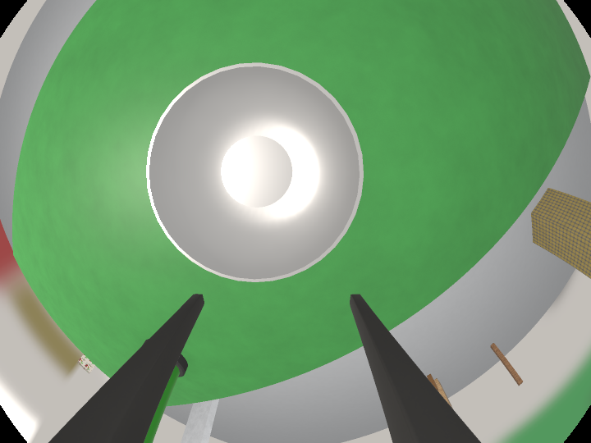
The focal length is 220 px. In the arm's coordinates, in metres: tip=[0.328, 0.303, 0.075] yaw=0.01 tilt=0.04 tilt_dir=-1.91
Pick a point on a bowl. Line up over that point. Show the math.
Bowl: at (254, 172)
Going straight down, the gripper lands at: (284, 231)
Gap right in the picture ≈ -0.025 m
Gap up in the picture ≈ 0.052 m
Picture right, in the arm's axes = (cos(yaw), sin(yaw)) = (cos(0.01), sin(0.01)) = (1.000, 0.010)
Picture up, in the arm's axes = (-sin(yaw), cos(yaw)) = (-0.010, 1.000)
Move = gap right × picture right + gap up × picture up = -0.025 × (1.000, 0.010) + 0.052 × (-0.010, 1.000) = (-0.026, 0.052) m
New position = tip + move = (0.328, 0.303) + (-0.026, 0.052) = (0.302, 0.355) m
Length of the move = √((-0.026)² + 0.052²) = 0.058 m
Lined up before the move (within 0.02 m)? 0.058 ≥ 0.02, so no
